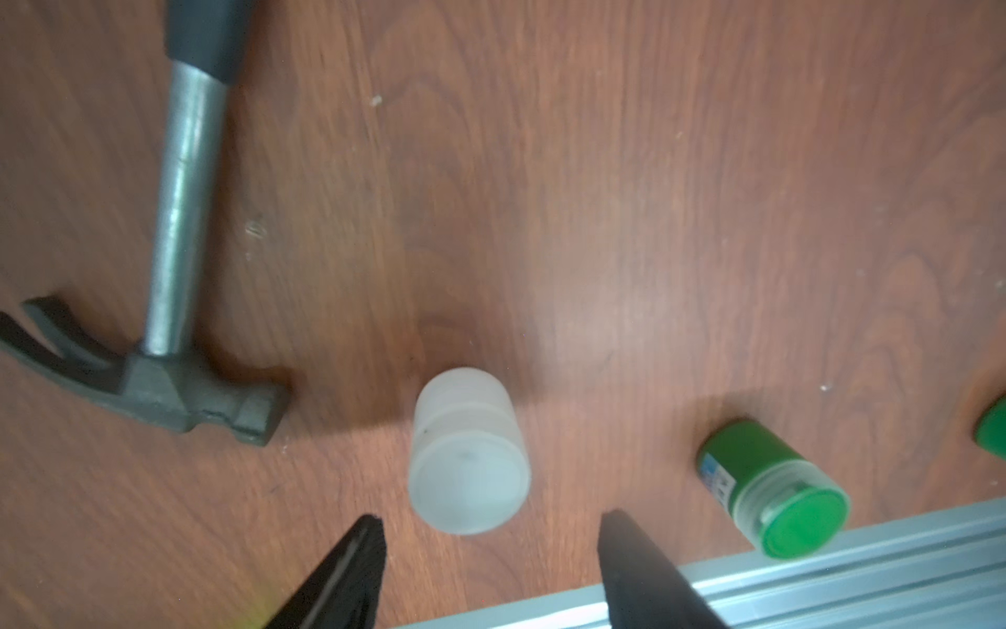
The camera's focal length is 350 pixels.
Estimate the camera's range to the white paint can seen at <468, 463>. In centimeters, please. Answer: 8.9 cm
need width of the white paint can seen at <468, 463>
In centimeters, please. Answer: 3.0 cm
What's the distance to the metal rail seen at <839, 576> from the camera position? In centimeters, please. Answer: 19.2 cm
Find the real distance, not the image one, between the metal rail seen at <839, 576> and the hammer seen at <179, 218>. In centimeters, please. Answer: 32.1 cm
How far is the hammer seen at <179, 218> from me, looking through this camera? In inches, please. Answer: 3.1 in
